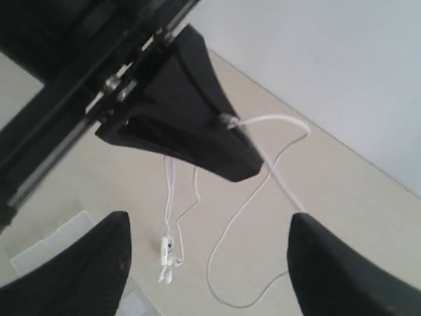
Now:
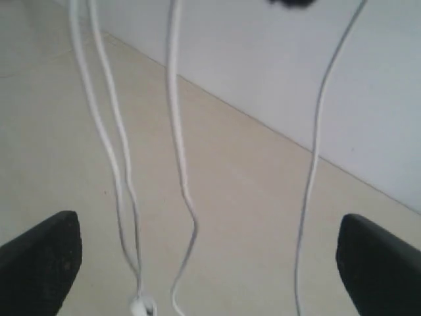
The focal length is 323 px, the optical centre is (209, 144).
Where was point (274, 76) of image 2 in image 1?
[281, 49]
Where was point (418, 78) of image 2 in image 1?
[396, 67]
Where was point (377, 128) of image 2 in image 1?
[360, 104]
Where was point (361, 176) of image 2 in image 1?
[343, 141]
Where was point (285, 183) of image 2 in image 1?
[279, 142]
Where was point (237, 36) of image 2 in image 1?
[252, 9]
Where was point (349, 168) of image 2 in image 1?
[335, 133]
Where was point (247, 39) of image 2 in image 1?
[260, 13]
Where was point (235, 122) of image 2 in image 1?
[243, 85]
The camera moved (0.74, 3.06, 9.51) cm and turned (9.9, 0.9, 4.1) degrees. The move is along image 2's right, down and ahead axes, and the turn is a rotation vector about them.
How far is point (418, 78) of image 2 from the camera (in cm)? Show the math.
Match in image 1: (396, 67)
Lens distortion: small
Corrected for the turn = (396, 67) rotated by (-9.9, -0.9, -4.1) degrees = (380, 112)
Parallax in x = 380 − 418 = -38 px
Pixels from centre = 380 − 209 = 171 px
Depth = (focal length × move right − pixels from centre × move ahead) / parallax = (323 × 0.74 − 171 × 9.51) / (-38) = (239.02 − 1626.21) / (-38) = -1387.19 / (-38) = 36.5 cm
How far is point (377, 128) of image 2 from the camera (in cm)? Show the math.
Match in image 1: (360, 104)
Lens distortion: small
Corrected for the turn = (360, 104) rotated by (-9.9, -0.9, -4.1) degrees = (351, 150)
Parallax in x = 351 − 377 = -26 px
Pixels from centre = 351 − 209 = 142 px
Depth = (focal length × move right − pixels from centre × move ahead) / parallax = (323 × 0.74 − 142 × 9.51) / (-26) = (239.02 − 1350.42) / (-26) = -1111.4 / (-26) = 42.7 cm
